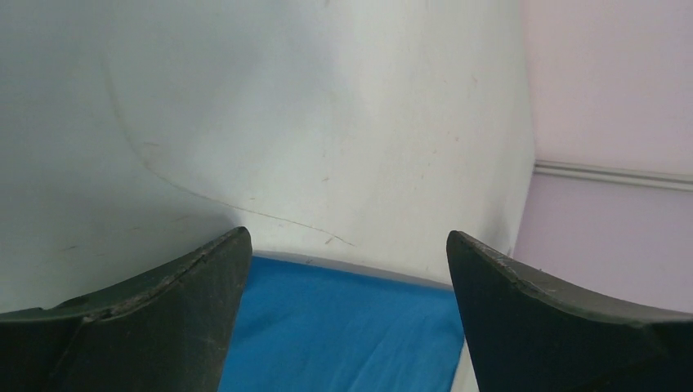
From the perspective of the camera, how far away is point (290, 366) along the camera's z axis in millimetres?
195

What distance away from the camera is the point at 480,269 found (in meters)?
0.112

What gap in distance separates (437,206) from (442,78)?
0.120 metres

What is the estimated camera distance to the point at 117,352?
0.068m

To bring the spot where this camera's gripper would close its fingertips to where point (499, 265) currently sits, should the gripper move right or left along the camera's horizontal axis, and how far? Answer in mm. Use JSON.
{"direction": "right", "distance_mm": 46}

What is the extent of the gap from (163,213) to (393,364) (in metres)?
0.272

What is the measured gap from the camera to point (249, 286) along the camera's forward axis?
160 millimetres

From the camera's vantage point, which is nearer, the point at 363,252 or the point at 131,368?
the point at 131,368

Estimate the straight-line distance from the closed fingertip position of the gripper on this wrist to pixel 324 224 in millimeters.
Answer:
52

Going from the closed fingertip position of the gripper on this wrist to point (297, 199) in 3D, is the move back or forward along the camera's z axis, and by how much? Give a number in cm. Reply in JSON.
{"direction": "forward", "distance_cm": 2.8}

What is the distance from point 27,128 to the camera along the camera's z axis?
89mm

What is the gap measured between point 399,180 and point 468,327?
0.510 feet

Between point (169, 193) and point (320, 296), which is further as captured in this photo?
point (320, 296)

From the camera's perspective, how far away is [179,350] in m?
0.094

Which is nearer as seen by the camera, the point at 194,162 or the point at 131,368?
the point at 131,368

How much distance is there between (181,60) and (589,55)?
1.977ft

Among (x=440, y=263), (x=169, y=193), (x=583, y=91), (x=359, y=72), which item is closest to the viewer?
(x=169, y=193)

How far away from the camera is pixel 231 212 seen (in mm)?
145

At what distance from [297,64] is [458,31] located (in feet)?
0.702

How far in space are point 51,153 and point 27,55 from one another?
0.024 meters

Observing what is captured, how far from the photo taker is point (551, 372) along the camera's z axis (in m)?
0.074

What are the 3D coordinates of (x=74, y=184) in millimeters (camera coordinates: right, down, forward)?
(-78, -4, 99)

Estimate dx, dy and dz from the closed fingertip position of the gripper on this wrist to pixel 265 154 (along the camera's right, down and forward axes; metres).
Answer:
(-0.035, -0.037, 0.005)

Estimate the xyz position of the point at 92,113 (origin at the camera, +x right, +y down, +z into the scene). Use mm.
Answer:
(-73, -24, 99)

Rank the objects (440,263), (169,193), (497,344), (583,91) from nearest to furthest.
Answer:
(497,344) → (169,193) → (440,263) → (583,91)

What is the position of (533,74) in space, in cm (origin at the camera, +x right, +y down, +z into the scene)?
(31.7, -21.1, 59.6)

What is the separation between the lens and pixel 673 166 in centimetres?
71.9
